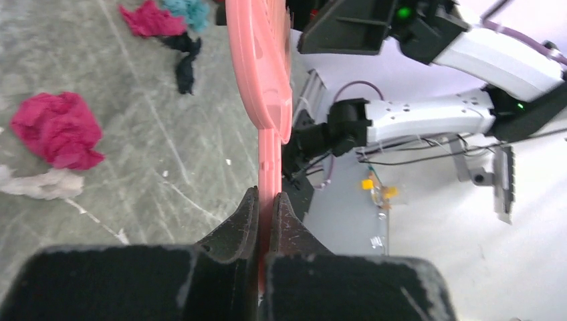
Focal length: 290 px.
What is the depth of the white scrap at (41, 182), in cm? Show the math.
Actual size ≈ 2.0 cm
Endpoints: (40, 199), (42, 173)
Size in pixels = √((42 - 40)² + (199 - 173)²) = 26 px
Distance = focal length × actual size / size in pixels = 290 × 2.0 / 26 = 22.3 cm
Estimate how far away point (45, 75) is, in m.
0.252
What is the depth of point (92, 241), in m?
0.248
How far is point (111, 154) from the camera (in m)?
0.281
